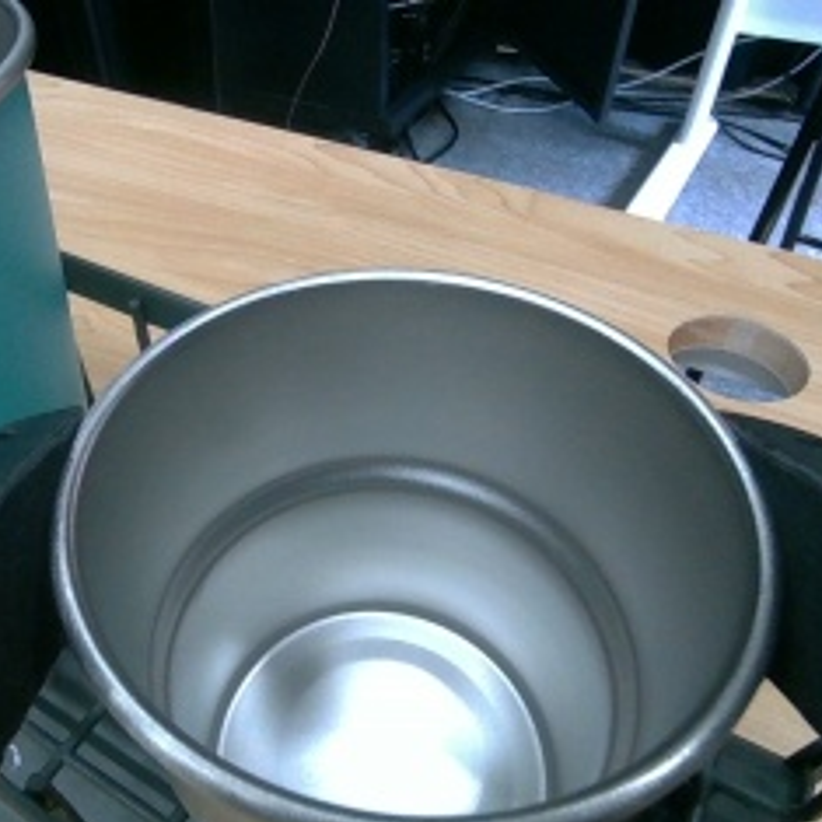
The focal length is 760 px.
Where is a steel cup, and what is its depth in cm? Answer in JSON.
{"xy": [414, 561], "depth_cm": 13.0}
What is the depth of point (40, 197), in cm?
12.4
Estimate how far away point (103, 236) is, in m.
0.368
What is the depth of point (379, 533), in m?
0.129
